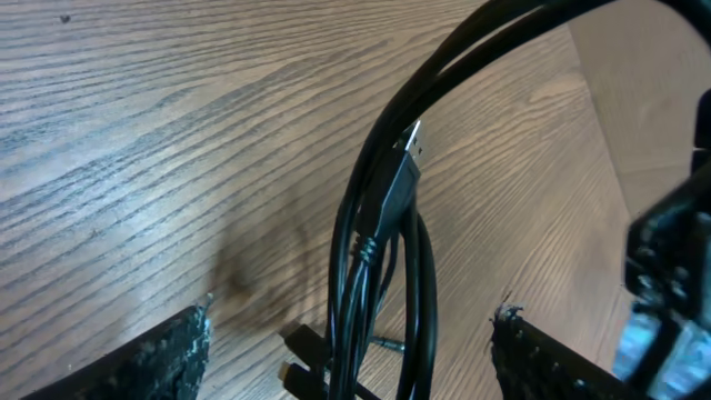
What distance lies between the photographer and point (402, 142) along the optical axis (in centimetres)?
14.3

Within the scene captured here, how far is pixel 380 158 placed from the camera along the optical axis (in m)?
0.145

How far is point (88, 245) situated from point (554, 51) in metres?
0.669

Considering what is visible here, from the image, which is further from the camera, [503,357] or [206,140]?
[206,140]

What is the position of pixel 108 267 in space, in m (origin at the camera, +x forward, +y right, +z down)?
(0.177, -0.123, 0.033)

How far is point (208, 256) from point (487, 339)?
0.286 m

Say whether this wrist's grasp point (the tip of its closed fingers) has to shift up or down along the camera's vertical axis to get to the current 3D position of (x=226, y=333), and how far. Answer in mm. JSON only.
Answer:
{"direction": "down", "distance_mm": 43}

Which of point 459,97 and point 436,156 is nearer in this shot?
point 436,156

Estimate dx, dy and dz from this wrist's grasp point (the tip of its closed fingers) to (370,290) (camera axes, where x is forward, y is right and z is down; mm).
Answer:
(43, 6, 1)

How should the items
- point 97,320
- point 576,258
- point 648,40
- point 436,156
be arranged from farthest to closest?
1. point 648,40
2. point 576,258
3. point 436,156
4. point 97,320

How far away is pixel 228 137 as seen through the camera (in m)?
0.225

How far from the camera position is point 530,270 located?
17.08 inches

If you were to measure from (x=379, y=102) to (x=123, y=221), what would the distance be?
0.212 meters

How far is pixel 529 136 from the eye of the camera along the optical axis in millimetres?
483

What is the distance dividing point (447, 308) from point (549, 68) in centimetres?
44.0

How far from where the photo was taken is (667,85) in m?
0.593

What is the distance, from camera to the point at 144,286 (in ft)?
0.610

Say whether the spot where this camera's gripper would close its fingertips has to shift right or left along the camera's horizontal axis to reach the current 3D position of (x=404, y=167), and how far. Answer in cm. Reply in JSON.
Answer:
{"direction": "right", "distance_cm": 2.0}

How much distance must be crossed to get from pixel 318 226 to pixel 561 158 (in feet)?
1.459

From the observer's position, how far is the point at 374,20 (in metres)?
0.325

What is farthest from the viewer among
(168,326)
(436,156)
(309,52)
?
(436,156)

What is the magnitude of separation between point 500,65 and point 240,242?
0.405m

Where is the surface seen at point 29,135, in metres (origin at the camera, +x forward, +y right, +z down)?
(0.166, -0.152, -0.031)

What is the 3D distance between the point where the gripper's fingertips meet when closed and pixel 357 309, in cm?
4.3

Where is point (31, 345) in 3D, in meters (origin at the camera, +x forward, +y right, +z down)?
(0.157, -0.142, 0.063)

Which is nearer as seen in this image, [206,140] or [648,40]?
[206,140]

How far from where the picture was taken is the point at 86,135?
0.589ft
